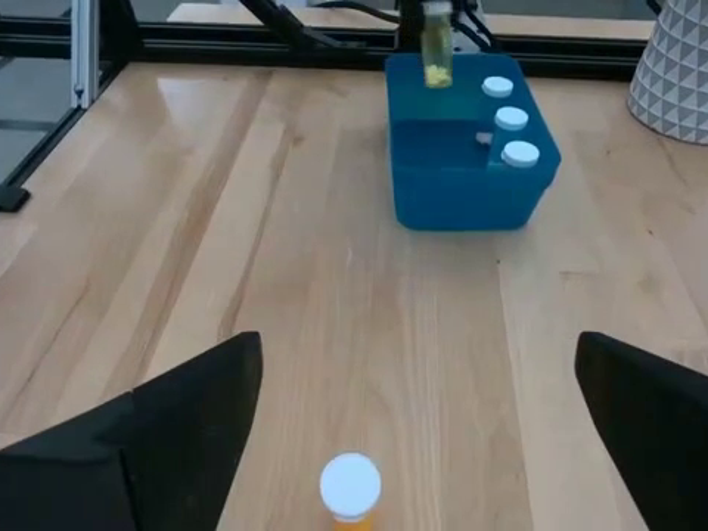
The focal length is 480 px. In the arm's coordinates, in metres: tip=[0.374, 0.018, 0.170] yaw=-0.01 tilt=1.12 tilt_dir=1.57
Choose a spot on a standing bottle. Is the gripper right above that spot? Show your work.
Standing bottle: at (350, 487)
Going straight down, the gripper lands: below the picture
Offset right in the picture ~ -0.021 m
Offset up in the picture ~ 0.009 m
Picture right, in the arm's axes = (cos(yaw), sin(yaw)) = (cos(-0.01), sin(-0.01)) = (1.000, -0.010)
Picture up, in the arm's axes = (-sin(yaw), cos(yaw)) = (0.010, 1.000)
Move = offset right * picture right + offset up * picture up = -0.021 * (1.000, -0.010) + 0.009 * (0.010, 1.000) = (-0.021, 0.009) m
New position = tip + move = (0.374, 0.018) + (-0.021, 0.009) = (0.353, 0.027) m
Distance to move = sqrt((-0.021)**2 + 0.009**2) = 0.023 m
Lined up (within 0.02 m)? 0.023 >= 0.02, so no
